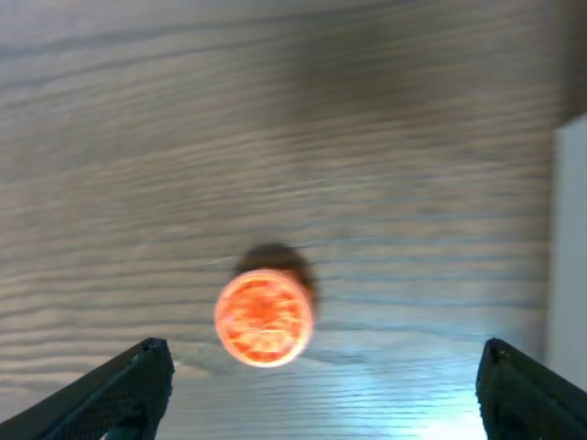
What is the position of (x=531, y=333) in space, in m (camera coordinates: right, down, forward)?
(0.124, 0.059, 0.198)

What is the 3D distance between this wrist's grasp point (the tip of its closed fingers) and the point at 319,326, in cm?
13.5

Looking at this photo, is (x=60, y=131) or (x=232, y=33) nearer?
(x=232, y=33)

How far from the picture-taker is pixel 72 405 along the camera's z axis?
2.66 inches

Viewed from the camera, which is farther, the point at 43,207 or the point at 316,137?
the point at 43,207

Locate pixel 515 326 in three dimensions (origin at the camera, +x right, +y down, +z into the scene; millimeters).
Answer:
(116, 56, 200)

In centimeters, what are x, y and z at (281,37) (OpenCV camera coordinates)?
(-0.6, -10.4, 22.5)

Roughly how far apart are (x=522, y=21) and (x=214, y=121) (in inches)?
6.84

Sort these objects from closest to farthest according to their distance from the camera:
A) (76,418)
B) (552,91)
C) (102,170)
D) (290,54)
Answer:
(76,418)
(552,91)
(290,54)
(102,170)

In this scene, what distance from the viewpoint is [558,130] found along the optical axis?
7.51 inches

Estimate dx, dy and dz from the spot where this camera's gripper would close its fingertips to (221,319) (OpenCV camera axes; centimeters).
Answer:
(-4.3, 2.0, 12.1)

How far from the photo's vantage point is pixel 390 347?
0.217 meters

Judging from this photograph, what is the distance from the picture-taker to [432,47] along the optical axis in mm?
205

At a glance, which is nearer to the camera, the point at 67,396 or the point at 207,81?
the point at 67,396

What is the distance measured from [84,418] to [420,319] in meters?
0.178

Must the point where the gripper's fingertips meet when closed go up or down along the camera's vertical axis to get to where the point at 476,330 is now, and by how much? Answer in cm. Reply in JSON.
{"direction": "down", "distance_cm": 2.5}

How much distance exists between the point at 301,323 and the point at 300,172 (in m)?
0.083

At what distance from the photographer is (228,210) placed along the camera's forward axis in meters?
0.238

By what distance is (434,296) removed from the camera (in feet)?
0.688

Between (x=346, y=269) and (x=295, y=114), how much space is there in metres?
0.092

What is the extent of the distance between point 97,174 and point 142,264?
0.065 metres

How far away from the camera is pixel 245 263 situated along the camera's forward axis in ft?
0.777

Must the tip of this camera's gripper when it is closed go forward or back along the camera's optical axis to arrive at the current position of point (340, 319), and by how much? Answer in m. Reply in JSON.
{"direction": "forward", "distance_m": 0.128}

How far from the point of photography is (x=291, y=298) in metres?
0.206

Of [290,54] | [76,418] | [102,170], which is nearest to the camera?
[76,418]

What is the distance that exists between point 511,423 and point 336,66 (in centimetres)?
19.2

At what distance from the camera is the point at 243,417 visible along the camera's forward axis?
24.1 cm
